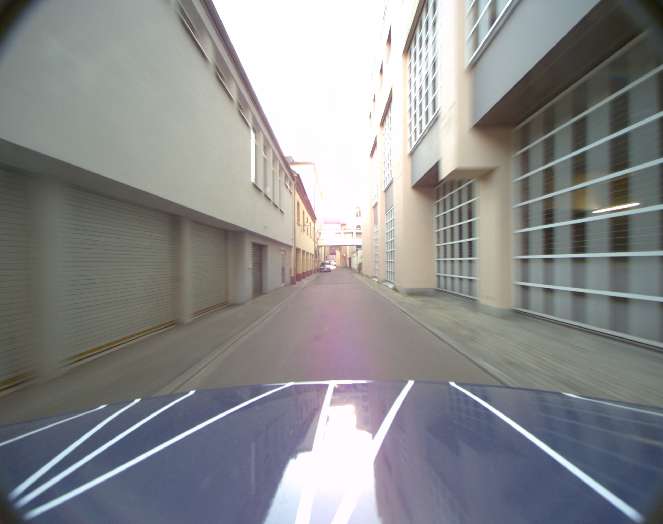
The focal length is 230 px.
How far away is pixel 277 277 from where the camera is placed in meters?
12.9

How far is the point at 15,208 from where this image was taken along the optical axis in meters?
2.83

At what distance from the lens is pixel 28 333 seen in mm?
2886

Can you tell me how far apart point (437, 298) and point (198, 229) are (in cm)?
879

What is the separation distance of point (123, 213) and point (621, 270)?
27.2 feet

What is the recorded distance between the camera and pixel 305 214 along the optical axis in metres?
24.2

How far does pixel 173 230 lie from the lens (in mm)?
5505

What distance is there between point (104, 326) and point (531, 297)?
27.2ft

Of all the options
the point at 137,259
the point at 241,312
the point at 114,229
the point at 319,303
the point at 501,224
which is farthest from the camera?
the point at 319,303

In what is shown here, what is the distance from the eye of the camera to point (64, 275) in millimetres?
3349

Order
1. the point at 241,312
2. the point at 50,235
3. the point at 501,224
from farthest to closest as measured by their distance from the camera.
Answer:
the point at 241,312 → the point at 501,224 → the point at 50,235

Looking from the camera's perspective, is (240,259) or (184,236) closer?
(184,236)

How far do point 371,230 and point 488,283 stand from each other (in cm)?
1400

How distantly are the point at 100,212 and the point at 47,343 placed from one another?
210cm

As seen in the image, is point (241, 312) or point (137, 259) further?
point (241, 312)

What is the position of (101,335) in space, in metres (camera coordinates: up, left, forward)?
(-1.18, 3.85, 3.88)

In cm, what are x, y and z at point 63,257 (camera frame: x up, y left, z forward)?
(11, 389, 337)

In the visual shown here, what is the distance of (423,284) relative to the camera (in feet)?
32.8

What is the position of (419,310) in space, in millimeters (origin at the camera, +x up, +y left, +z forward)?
(-1483, -2810, 7531)

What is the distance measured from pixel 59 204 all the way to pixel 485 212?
8212 mm

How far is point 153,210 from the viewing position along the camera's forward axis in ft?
14.1

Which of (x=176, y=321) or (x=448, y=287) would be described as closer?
(x=176, y=321)

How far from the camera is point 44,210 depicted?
115 inches
